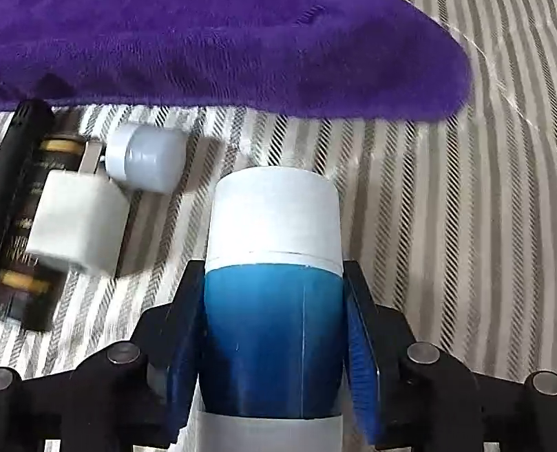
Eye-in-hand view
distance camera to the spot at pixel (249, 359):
9 centimetres.
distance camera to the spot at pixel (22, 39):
18 centimetres.
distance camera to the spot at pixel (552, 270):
12 centimetres.
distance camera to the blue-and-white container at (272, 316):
9 centimetres.
